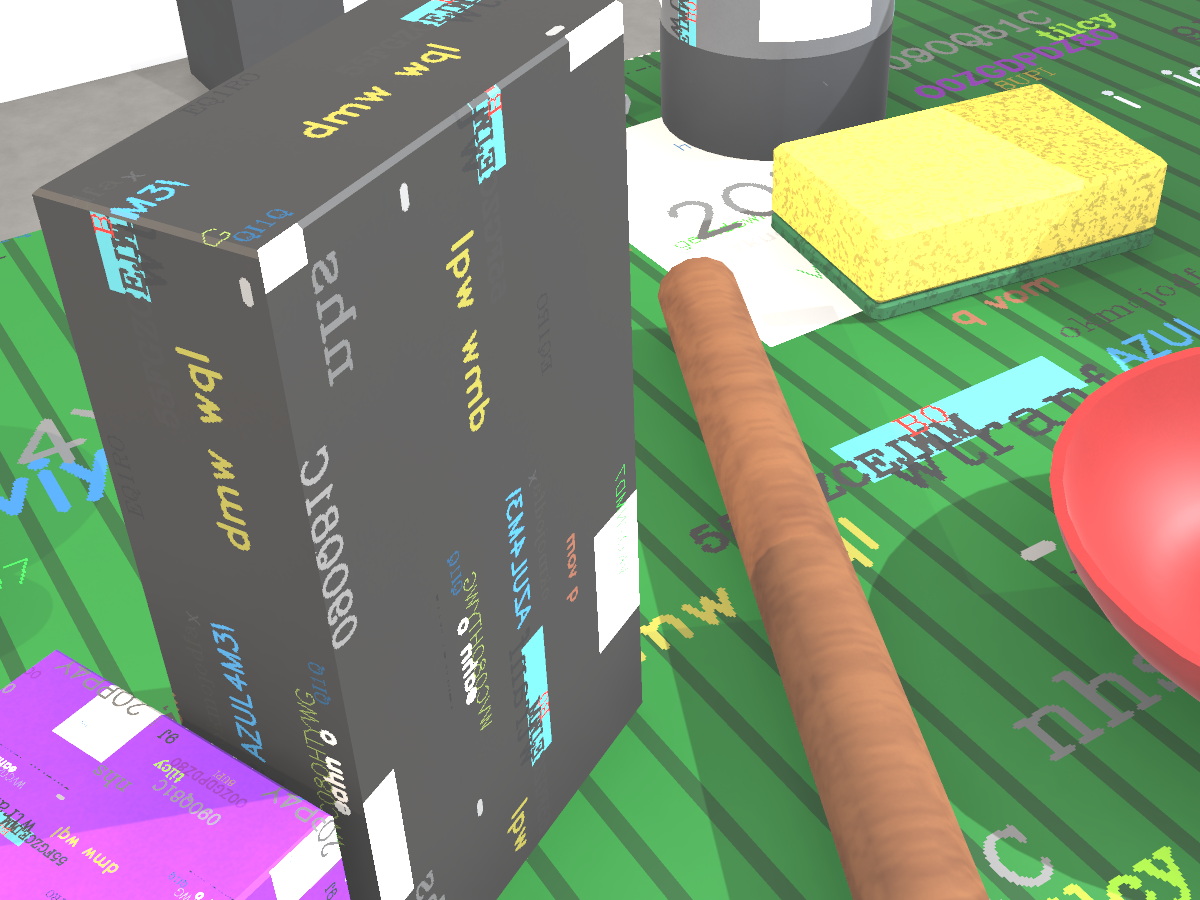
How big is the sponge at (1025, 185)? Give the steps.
True size: about 12.1 cm
Edges: (788, 242), (1157, 155)
Size in the image = sqrt((1157 - 788)^2 + (242 - 155)^2) = 379 px
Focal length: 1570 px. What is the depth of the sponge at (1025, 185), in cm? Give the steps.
Distance = focal length * true size / size in the image = 1570 * 12.1 / 379 = 50.1 cm
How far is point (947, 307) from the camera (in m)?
0.499
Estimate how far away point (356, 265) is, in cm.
21.9
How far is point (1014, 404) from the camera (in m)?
0.456
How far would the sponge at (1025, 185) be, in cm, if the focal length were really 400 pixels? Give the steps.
Distance = focal length * true size / size in the image = 400 * 12.1 / 379 = 12.8 cm
